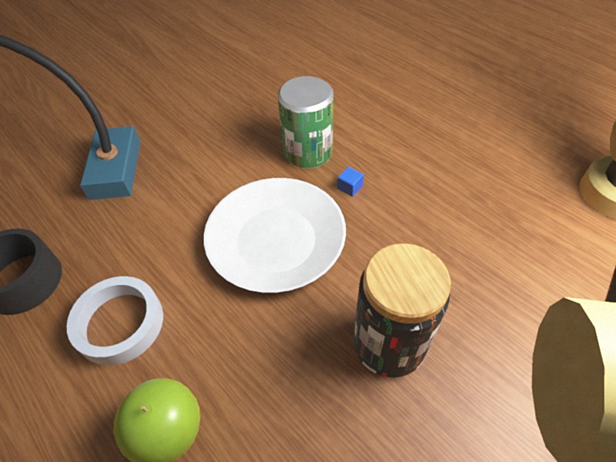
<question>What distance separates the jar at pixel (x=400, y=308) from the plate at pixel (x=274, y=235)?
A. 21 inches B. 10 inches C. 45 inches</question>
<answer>B</answer>
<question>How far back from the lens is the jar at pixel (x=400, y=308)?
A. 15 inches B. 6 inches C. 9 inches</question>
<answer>A</answer>
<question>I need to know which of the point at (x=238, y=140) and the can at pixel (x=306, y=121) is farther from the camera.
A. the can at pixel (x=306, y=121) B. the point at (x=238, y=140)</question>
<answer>B</answer>
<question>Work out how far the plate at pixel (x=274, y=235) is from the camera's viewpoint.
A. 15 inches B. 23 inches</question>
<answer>B</answer>
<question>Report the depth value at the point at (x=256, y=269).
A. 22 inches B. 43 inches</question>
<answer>A</answer>
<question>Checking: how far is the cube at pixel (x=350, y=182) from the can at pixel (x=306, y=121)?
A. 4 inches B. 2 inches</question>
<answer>A</answer>
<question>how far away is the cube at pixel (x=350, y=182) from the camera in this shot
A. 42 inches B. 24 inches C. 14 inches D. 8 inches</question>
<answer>B</answer>
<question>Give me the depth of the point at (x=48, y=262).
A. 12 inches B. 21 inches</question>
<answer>B</answer>
